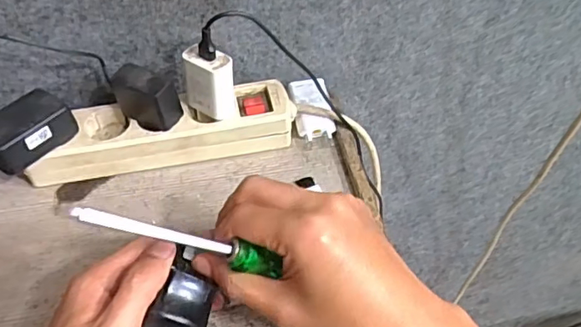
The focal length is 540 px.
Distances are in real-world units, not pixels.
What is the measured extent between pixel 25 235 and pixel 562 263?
2.808ft

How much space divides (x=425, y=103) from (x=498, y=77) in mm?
81

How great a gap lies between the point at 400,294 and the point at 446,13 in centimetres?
30.3

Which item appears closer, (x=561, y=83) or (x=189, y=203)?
(x=189, y=203)

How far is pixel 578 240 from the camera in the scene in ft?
2.888

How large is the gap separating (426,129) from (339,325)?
0.369 meters

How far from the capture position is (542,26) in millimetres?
537

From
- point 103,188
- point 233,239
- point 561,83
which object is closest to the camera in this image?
point 233,239

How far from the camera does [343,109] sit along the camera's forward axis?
1.861 feet

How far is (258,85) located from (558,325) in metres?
0.954

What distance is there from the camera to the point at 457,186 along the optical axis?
2.316 feet

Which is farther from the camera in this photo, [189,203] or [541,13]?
[541,13]

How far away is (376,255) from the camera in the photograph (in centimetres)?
30.7

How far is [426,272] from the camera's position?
2.761 ft

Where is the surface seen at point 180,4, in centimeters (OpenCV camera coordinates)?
(-9.1, -13.2, 44.7)

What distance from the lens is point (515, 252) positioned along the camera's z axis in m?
0.869

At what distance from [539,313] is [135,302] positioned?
100.7 cm

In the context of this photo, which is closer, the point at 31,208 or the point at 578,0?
the point at 31,208

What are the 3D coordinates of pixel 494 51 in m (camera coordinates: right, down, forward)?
(0.209, -0.115, 0.549)

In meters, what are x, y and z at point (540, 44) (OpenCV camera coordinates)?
(0.258, -0.123, 0.553)

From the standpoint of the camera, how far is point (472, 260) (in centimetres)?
84.8

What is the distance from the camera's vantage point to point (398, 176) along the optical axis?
670 millimetres

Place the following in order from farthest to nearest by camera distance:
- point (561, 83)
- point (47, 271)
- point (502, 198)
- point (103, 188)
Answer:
point (502, 198)
point (561, 83)
point (103, 188)
point (47, 271)
